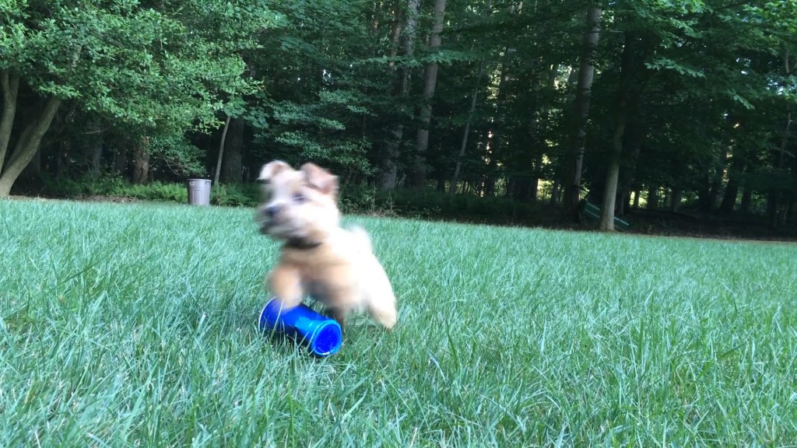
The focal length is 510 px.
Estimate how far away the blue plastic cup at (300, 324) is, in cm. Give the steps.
Opposite edges: (263, 308), (341, 345)
Physical size ~ 29.5 cm
Size in the image = sqrt((341 - 263)**2 + (345 - 308)**2) = 86 px
Depth = focal length * physical size / size in the image = 510 * 29.5 / 86 = 174.9 cm
